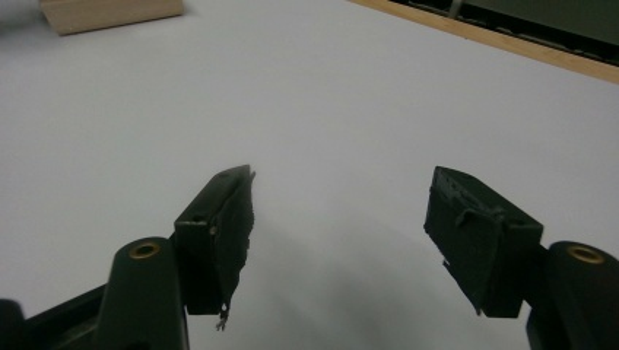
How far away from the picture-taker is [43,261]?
0.154m

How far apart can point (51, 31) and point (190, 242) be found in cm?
35.5

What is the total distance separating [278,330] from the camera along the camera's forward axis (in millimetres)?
142

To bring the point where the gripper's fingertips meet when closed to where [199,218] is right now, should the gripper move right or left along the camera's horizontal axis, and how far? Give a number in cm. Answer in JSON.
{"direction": "left", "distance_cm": 3.3}

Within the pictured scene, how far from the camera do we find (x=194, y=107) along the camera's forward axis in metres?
0.240

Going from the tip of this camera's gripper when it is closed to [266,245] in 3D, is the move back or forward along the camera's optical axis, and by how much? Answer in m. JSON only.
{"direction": "forward", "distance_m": 0.056}

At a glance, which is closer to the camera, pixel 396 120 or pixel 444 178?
pixel 444 178

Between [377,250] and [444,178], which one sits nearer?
[444,178]

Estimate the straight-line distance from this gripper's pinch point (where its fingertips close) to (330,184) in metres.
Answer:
0.087

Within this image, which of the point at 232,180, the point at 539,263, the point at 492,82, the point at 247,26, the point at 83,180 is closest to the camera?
the point at 539,263

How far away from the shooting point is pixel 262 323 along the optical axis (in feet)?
0.469

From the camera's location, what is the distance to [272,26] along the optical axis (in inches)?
13.25

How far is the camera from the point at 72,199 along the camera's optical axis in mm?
179

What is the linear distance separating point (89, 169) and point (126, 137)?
32mm

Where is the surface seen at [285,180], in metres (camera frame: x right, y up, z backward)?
(-0.015, -0.003, -0.199)

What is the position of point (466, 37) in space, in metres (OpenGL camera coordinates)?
(0.195, 0.171, -0.391)

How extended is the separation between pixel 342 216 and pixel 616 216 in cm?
17.4

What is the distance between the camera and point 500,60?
0.322m

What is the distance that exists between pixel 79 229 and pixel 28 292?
0.112 ft

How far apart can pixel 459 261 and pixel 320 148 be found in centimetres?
14.6

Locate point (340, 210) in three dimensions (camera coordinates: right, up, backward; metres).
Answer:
(0.019, -0.021, -0.186)

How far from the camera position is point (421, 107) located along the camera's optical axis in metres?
0.259

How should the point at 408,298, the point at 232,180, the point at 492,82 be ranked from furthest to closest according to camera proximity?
the point at 492,82, the point at 408,298, the point at 232,180

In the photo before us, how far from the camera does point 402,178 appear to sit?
0.677 feet

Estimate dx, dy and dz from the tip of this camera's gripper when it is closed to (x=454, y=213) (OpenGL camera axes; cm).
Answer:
(3.0, -0.4, 2.7)

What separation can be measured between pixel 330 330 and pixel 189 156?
136 mm

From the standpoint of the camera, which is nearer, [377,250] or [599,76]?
[377,250]
